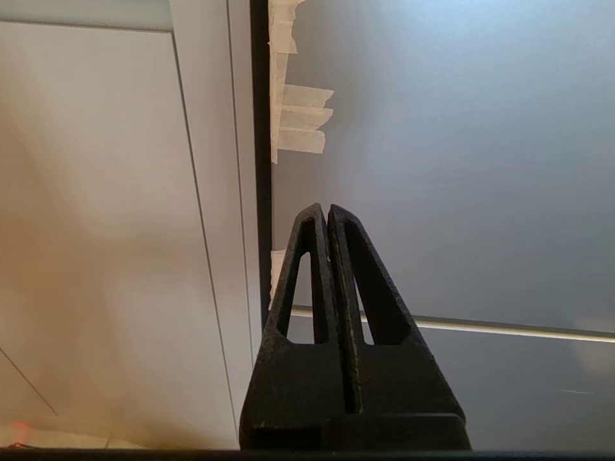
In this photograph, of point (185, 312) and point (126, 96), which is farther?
point (185, 312)

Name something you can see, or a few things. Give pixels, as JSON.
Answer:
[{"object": "fridge door", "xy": [488, 159]}]

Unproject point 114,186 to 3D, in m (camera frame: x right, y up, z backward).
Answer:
(-0.227, 0.052, -0.473)

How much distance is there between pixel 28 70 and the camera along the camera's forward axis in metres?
0.376

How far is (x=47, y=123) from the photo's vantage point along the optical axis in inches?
16.11

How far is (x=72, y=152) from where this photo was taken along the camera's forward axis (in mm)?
440

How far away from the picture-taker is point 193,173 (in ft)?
1.496

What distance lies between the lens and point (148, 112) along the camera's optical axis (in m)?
0.407

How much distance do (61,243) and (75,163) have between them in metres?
0.104

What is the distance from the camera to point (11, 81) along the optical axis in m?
0.379

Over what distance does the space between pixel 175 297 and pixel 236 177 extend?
0.234 meters

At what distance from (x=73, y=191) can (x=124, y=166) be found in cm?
8.0

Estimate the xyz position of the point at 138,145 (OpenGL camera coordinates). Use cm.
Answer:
(-18.3, 9.1, -43.4)

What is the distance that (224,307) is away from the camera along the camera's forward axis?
2.004 ft

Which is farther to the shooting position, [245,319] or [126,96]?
[245,319]

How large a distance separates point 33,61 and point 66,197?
0.165m

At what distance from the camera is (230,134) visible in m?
0.423

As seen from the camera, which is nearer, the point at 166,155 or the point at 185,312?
the point at 166,155
